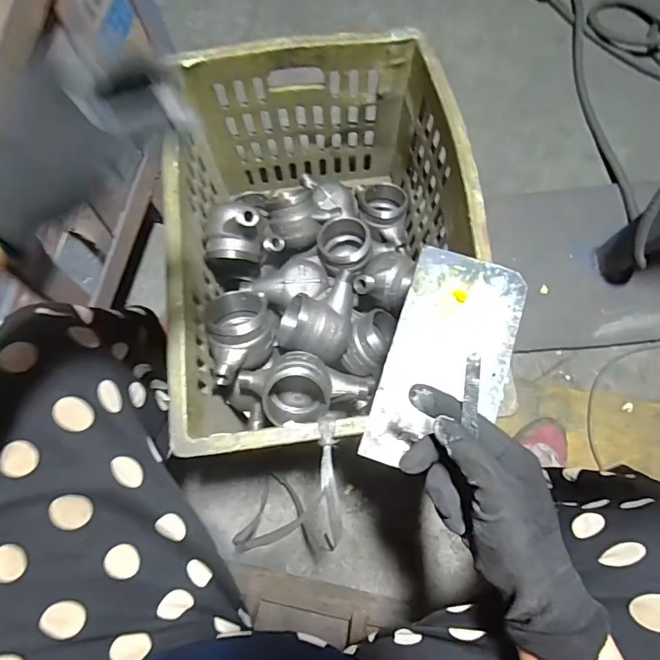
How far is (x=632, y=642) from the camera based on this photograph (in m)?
0.30

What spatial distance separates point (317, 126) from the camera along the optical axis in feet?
2.52

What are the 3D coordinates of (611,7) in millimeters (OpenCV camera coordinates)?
(601, -688, 981)

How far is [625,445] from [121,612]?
781 millimetres

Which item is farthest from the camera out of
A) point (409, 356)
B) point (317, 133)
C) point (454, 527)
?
point (317, 133)

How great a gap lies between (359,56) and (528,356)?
0.56m

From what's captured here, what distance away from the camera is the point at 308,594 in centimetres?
70.6

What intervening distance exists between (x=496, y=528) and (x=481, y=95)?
0.97m

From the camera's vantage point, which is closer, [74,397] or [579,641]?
[579,641]

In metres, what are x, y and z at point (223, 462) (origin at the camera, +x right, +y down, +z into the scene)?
(-0.183, 0.227, 0.790)

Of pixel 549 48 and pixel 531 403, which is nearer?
pixel 531 403

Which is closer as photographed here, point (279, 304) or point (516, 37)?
point (279, 304)

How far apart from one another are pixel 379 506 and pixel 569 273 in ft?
1.73

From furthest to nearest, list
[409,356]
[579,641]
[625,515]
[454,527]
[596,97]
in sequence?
[596,97] → [409,356] → [625,515] → [454,527] → [579,641]

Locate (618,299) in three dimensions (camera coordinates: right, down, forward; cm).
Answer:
(51.2, -5.3, 81.5)

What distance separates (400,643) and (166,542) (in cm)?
22.1

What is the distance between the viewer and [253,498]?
30.48 inches

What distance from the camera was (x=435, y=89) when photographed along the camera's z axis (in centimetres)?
59.5

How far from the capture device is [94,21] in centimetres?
61.8

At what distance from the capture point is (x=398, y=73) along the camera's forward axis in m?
0.67

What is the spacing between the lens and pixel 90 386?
1.237 feet

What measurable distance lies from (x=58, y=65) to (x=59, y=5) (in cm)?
43.4

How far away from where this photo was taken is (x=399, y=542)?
29.73 inches
